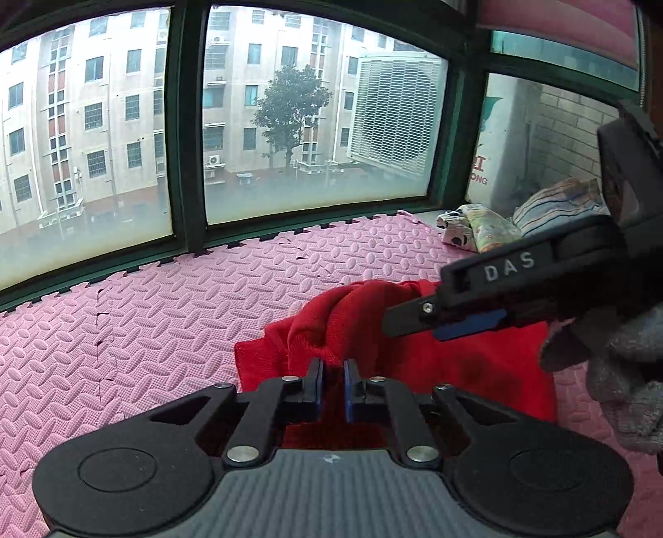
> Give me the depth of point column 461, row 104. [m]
0.59
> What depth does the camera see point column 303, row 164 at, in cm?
52
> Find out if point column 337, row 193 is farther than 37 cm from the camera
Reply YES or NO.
YES
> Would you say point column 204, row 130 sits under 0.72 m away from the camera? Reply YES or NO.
YES
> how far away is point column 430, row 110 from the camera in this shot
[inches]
24
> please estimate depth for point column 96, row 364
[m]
0.23
